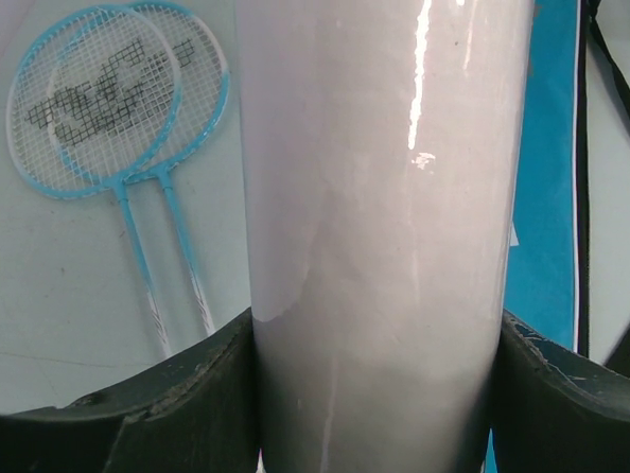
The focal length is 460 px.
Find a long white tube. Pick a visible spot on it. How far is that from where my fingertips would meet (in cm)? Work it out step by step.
Where the fingertips would meet: pixel (378, 310), depth ≈ 14.9 cm
Long white tube: pixel (382, 82), depth ≈ 7.8 cm
Ahead = object depth - fingertip depth = 7.8 - 14.9 = -7.1 cm
Right of the fingertips ≈ 0.1 cm
Down from the fingertips ≈ -4.8 cm
Total distance = sqrt(ahead^2 + right^2 + down^2) = sqrt((-7.1)^2 + 0.1^2 + (-4.8)^2) = 8.6 cm
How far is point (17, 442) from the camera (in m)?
0.045
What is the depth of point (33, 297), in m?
0.411
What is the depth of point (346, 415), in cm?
9.5
